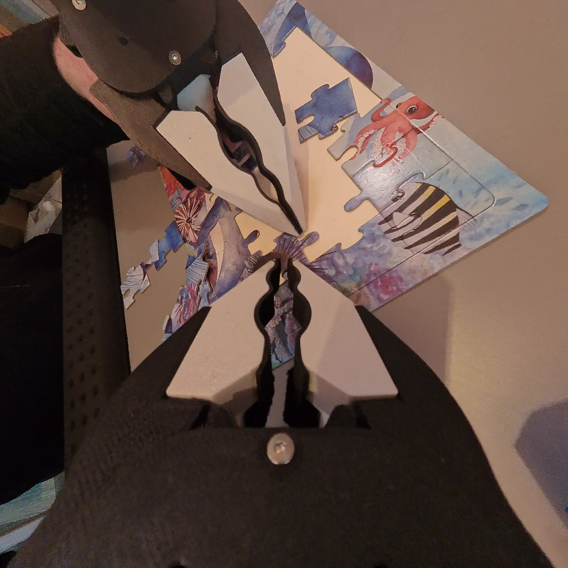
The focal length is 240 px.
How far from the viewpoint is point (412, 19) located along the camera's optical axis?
16.6 centimetres

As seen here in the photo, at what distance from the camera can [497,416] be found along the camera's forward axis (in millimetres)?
111

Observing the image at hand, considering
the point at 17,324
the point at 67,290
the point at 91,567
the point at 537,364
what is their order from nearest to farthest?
1. the point at 91,567
2. the point at 537,364
3. the point at 17,324
4. the point at 67,290

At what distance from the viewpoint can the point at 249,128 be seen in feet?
0.46

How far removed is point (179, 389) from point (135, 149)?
38.2cm

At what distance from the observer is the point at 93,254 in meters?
0.29

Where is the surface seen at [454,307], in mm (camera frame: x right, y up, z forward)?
(90, -13, 126)

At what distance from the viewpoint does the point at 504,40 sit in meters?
0.14

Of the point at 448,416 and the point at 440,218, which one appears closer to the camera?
the point at 448,416

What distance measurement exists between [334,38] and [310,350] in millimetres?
255

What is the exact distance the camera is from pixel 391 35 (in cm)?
17.1

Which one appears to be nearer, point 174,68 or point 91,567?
point 91,567

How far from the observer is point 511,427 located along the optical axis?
0.354ft

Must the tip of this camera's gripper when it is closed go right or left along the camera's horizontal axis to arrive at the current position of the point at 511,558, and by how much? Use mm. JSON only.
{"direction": "right", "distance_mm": 35}

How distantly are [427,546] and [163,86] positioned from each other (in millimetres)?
194

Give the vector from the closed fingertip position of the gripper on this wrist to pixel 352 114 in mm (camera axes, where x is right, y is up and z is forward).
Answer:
(50, 110, 23)

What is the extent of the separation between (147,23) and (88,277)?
0.880 ft

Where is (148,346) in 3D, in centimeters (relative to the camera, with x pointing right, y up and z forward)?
(-13.8, -6.3, 24.3)

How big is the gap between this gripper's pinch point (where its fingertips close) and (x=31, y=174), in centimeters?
35.4

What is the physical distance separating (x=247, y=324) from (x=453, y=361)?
0.11m

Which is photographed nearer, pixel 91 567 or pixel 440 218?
pixel 91 567

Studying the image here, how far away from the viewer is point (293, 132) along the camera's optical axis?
0.654ft

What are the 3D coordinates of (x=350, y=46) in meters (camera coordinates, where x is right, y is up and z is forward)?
(0.052, 0.187, 0.187)

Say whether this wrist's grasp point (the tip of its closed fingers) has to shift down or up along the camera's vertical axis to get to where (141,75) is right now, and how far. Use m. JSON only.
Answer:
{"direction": "up", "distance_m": 0.092}

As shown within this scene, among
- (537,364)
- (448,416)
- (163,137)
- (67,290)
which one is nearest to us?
(448,416)

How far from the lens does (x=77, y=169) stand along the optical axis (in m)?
0.35

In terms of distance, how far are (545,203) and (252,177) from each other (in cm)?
15.3
